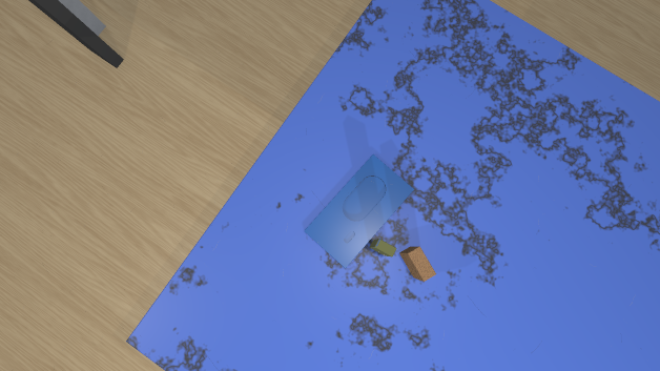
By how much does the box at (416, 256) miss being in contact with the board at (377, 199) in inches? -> 2.3 inches
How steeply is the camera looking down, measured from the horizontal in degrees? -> 81°
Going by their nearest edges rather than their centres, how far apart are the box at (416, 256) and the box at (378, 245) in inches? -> 0.9 inches
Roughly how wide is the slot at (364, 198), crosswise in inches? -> 2.1 inches
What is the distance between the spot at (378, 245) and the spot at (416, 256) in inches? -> 2.7 inches
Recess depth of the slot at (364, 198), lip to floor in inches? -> 0.3 inches
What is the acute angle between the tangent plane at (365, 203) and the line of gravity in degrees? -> 90°
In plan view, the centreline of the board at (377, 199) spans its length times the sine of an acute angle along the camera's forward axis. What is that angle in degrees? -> 48°
